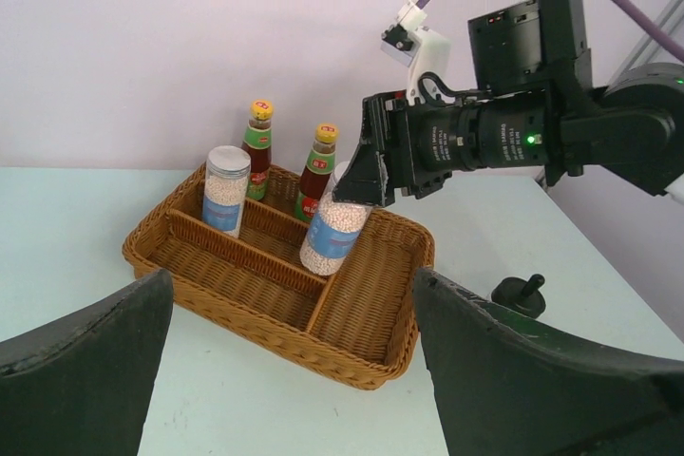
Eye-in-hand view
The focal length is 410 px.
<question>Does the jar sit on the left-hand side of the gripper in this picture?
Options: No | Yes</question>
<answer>Yes</answer>
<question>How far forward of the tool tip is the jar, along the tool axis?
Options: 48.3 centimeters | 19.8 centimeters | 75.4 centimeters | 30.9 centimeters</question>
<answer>30.9 centimeters</answer>
